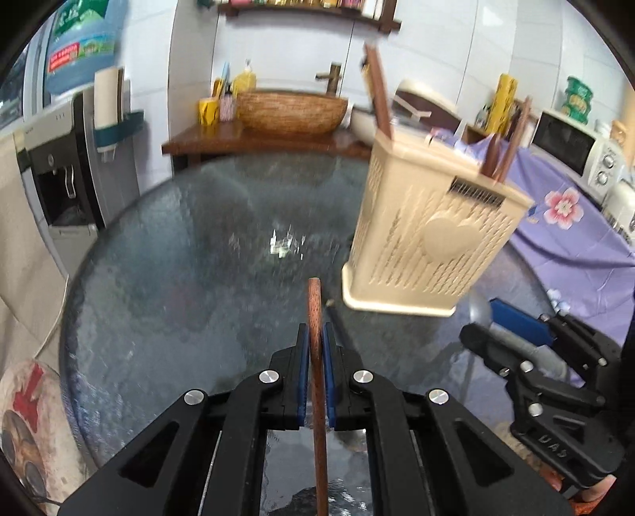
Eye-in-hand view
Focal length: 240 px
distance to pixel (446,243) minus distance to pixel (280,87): -67.3 centimeters.
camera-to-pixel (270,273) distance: 25.6 centimeters.
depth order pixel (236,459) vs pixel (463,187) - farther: Pixel (463,187).
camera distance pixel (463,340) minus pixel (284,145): -50.1 centimeters.
